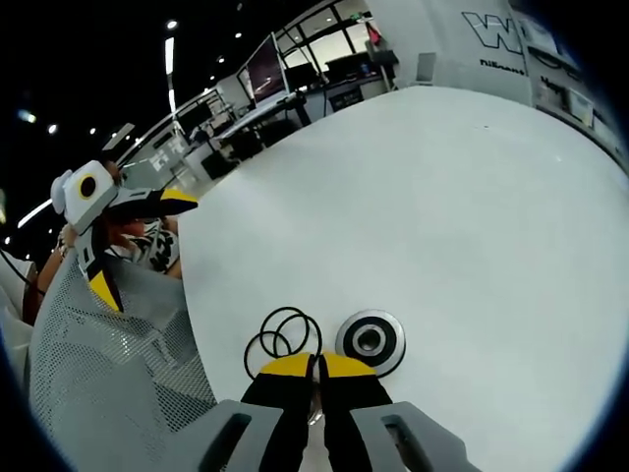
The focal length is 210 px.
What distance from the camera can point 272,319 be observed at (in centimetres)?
16.5

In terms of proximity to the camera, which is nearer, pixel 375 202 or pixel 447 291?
pixel 447 291

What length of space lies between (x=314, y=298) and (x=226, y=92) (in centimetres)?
561.5

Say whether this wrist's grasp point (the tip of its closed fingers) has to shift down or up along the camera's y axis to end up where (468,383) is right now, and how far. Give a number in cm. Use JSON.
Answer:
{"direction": "down", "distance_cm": 1.9}

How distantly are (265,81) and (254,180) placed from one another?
1.612 ft

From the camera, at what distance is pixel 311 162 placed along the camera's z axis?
34.8 cm

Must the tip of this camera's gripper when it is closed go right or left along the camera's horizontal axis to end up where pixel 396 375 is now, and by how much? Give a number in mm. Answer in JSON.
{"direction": "right", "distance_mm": 45}

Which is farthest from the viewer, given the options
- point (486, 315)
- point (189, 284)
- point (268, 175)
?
point (268, 175)

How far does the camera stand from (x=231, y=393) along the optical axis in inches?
5.02

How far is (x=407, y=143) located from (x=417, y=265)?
9.75 inches

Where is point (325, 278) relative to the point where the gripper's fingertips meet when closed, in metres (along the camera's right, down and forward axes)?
(0.003, -0.038, 0.048)

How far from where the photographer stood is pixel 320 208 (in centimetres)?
24.2

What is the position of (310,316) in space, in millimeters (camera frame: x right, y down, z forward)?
(-5, 51, 155)

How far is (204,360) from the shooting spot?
156 millimetres

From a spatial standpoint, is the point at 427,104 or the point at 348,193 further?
the point at 427,104

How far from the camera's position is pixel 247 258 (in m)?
0.230

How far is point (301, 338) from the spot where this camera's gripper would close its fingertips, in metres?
0.025

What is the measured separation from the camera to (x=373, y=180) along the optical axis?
0.245 meters

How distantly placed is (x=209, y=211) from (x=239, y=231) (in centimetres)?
15.6

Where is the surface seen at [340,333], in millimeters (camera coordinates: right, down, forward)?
(14, 51, 119)

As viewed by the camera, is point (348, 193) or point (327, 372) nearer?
point (327, 372)

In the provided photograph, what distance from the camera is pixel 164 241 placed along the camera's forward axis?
56.1 cm

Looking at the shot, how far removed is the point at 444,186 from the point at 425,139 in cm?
15.4

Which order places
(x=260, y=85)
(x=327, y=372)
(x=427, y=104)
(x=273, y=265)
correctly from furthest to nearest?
(x=260, y=85)
(x=427, y=104)
(x=273, y=265)
(x=327, y=372)

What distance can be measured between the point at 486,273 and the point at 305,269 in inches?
6.14

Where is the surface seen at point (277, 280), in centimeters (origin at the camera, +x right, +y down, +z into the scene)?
(-3.7, 2.9, 19.1)

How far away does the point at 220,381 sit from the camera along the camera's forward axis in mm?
138
